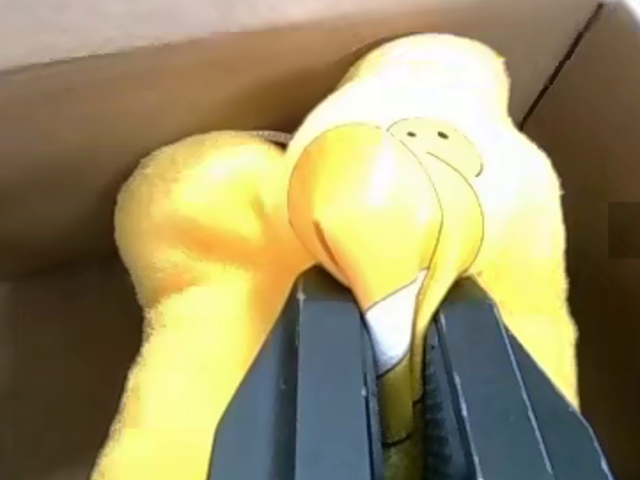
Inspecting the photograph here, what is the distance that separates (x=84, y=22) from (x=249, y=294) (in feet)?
0.18

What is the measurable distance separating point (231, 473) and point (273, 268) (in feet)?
0.17

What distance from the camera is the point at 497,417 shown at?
2.53 inches

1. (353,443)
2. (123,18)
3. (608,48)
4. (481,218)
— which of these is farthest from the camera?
(608,48)

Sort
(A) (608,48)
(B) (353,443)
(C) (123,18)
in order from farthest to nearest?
(A) (608,48)
(C) (123,18)
(B) (353,443)

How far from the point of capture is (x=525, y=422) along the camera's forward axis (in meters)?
0.06

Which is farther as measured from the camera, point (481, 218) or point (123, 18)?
point (123, 18)

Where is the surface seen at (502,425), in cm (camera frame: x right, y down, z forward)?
(1.7, 1.7, 6.4)

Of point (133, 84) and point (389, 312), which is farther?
point (133, 84)

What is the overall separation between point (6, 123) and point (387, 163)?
78 mm

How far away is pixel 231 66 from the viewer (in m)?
0.13

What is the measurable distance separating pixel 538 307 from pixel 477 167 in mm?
28

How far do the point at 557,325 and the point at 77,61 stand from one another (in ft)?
0.30

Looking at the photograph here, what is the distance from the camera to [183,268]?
117 mm

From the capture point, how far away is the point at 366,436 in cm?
6.2

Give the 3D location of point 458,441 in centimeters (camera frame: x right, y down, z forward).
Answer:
(1.3, 1.8, 6.3)

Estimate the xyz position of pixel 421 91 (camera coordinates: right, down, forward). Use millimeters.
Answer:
(17, -25, 116)

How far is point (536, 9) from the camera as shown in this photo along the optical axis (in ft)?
0.52

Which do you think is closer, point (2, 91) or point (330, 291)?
point (330, 291)

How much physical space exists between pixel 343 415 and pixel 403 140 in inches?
1.71

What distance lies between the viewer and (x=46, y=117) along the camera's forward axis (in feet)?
0.41

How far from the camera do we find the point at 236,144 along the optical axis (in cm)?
12.2

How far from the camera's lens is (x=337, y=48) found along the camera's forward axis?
0.14 metres
